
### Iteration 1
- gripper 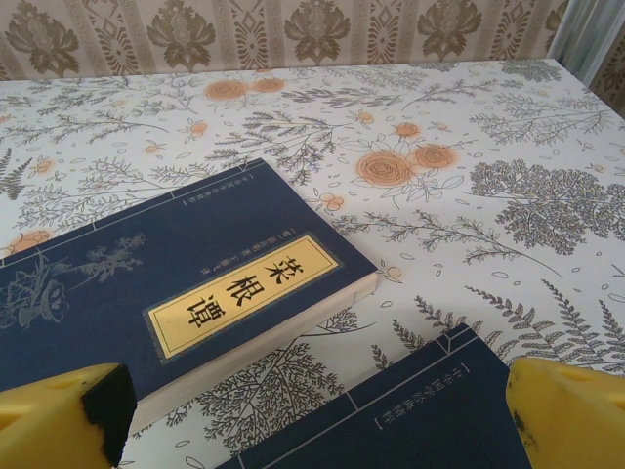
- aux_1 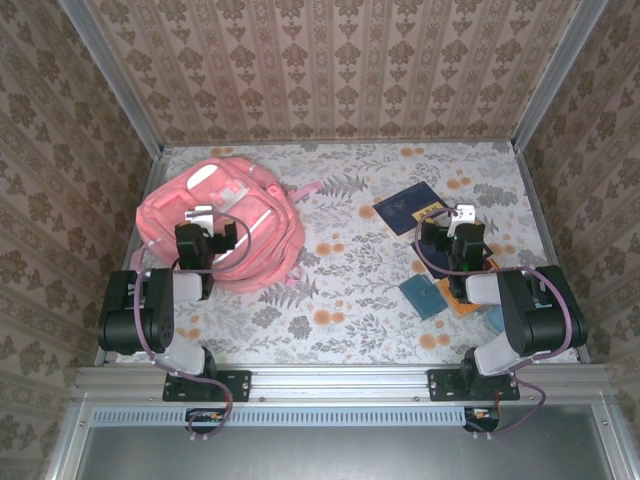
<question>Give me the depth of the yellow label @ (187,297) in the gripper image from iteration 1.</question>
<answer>186 mm</answer>
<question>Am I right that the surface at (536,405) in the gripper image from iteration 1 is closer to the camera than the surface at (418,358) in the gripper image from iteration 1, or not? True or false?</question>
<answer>true</answer>

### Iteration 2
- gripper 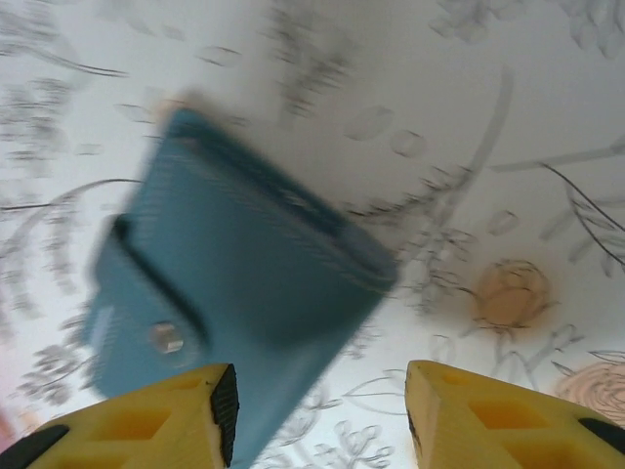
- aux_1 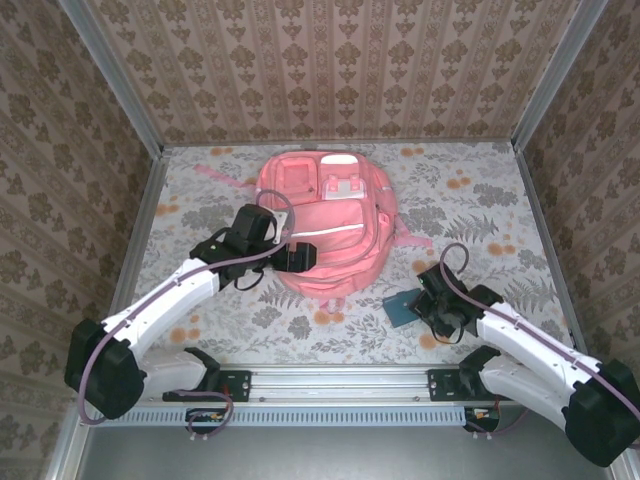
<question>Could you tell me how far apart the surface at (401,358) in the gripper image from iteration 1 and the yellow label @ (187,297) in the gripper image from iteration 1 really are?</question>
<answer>107 mm</answer>
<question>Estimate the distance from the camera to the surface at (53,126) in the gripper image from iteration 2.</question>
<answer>128 mm</answer>

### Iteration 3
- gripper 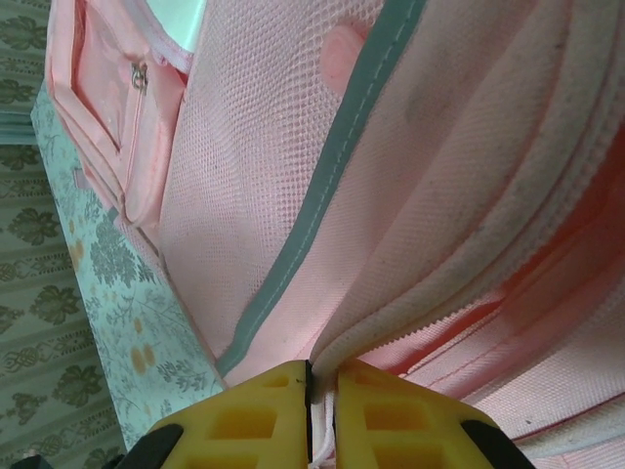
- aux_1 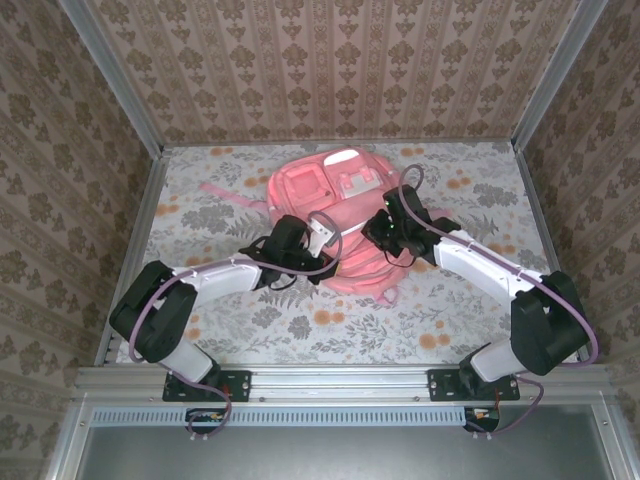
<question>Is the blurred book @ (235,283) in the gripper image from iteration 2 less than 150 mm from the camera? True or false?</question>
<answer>true</answer>
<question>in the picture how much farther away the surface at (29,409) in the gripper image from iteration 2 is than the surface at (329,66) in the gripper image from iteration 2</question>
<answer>88 mm</answer>
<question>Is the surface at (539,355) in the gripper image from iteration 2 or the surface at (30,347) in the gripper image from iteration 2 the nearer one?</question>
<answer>the surface at (539,355) in the gripper image from iteration 2</answer>
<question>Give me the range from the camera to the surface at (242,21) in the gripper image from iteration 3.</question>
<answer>124 mm</answer>
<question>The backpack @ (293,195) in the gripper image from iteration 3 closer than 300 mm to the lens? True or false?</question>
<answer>true</answer>
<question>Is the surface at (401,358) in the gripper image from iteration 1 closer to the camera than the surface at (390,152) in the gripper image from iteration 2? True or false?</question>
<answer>false</answer>
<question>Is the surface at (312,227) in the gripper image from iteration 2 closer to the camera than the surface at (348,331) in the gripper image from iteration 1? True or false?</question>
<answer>true</answer>
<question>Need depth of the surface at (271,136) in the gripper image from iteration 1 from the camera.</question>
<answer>306 mm</answer>
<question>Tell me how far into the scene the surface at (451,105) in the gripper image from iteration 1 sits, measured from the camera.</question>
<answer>336 mm</answer>
